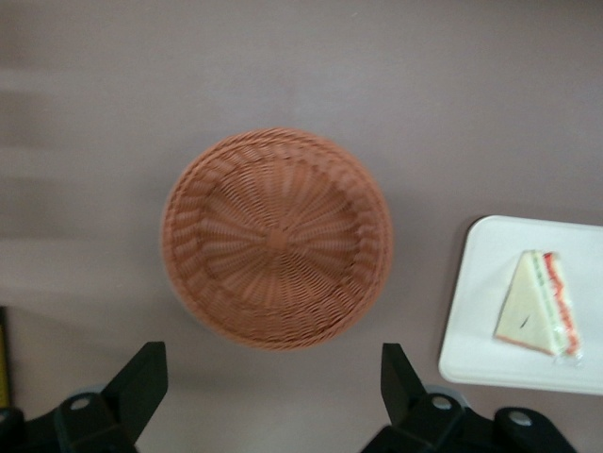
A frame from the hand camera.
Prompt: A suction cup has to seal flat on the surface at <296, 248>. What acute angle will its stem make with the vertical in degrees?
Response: Around 1 deg.

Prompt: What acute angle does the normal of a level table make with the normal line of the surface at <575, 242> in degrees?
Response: Around 0 deg.

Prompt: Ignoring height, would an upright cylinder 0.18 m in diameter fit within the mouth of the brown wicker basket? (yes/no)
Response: Yes.

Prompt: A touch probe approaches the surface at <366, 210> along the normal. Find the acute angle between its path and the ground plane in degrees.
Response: Around 29 deg.

